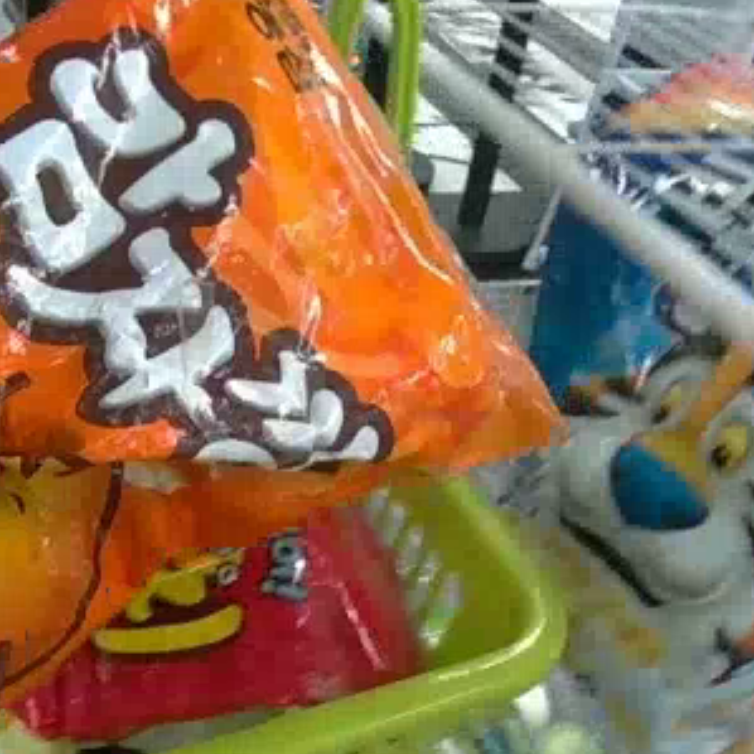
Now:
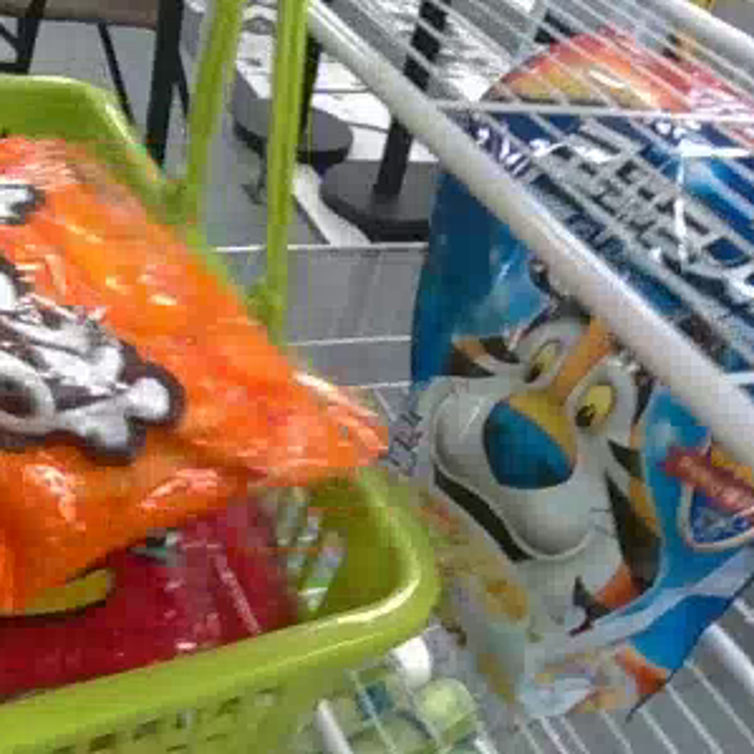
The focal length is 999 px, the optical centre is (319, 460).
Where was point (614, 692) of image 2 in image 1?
out of view
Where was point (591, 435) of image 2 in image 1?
[728, 475]
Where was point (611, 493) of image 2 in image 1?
[752, 535]
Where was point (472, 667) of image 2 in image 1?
[599, 712]
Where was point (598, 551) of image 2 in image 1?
[741, 595]
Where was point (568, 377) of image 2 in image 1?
[700, 415]
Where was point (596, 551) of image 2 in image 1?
[739, 595]
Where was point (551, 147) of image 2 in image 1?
[672, 179]
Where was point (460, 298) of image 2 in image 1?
[579, 337]
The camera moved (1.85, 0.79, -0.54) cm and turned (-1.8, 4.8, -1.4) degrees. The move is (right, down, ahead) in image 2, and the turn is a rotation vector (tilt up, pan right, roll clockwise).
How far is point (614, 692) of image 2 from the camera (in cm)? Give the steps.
In image 1: out of view, so can't triangulate
Depth by eye ≈ 50.4 cm
